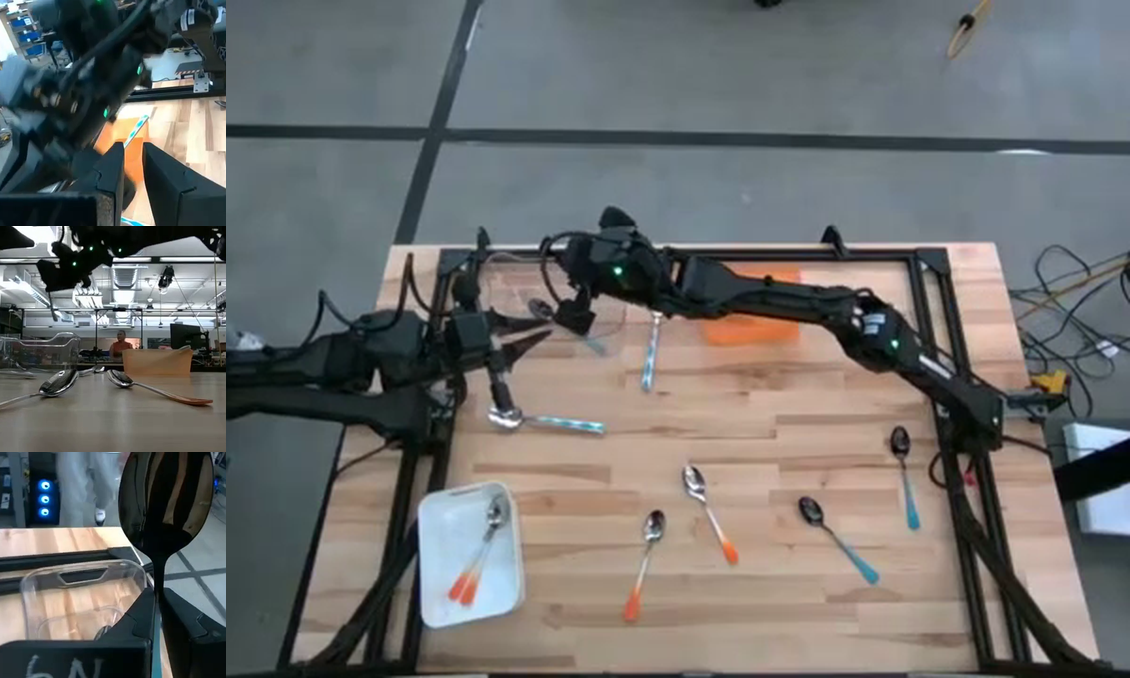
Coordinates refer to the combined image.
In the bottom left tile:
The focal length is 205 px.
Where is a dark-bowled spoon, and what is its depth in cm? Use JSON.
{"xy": [166, 495], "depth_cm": 9.1}
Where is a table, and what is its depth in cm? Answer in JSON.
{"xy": [77, 541], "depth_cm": 48.6}
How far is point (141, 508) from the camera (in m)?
0.094
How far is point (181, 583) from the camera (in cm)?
175.8
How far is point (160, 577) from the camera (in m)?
0.104
